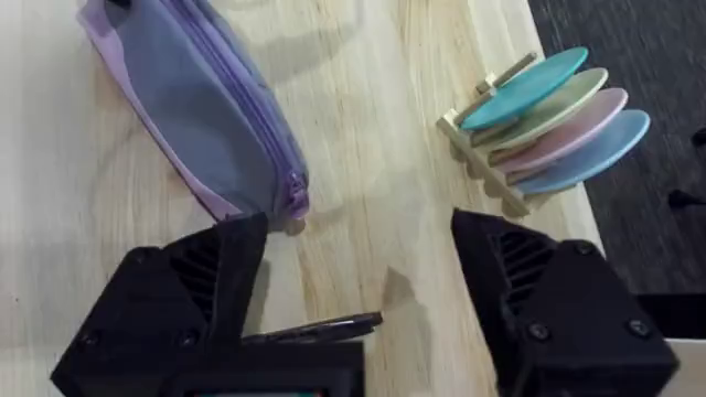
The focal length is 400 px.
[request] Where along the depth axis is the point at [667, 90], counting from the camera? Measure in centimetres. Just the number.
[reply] 189.1
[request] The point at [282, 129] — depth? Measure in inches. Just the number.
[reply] 9.8
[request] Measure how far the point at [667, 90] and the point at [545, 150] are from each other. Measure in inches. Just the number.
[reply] 82.6
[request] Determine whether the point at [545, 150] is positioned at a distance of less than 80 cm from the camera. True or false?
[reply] True.
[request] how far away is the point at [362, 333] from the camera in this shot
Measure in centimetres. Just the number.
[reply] 32.0
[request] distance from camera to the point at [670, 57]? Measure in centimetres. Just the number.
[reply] 196.8
